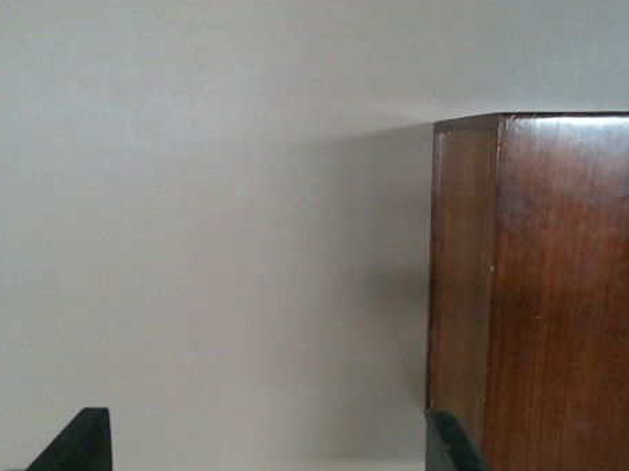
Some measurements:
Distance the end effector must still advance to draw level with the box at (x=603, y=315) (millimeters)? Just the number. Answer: 239
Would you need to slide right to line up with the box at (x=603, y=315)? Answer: Yes.
